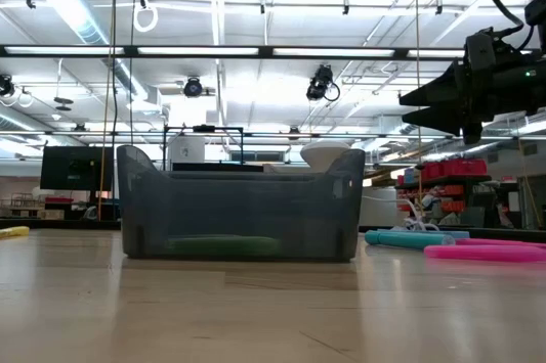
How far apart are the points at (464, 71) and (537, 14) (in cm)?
11.7
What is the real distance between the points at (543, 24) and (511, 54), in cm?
4.2
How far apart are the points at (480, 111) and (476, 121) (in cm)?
3.7
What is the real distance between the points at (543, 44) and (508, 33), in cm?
4.3
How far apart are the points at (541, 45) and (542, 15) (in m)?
0.03
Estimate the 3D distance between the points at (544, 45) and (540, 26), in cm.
2.4
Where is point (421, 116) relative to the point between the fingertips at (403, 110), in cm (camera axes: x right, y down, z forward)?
3.1, 0.6, 0.7
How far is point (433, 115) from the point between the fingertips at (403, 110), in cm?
4.5
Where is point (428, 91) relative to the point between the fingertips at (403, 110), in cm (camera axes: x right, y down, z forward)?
0.8, -1.6, -4.7
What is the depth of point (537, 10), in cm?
40.6
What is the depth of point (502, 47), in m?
0.41
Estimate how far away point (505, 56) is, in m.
0.41
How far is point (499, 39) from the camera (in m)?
0.41
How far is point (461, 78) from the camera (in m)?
0.40
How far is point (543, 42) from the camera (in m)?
0.40
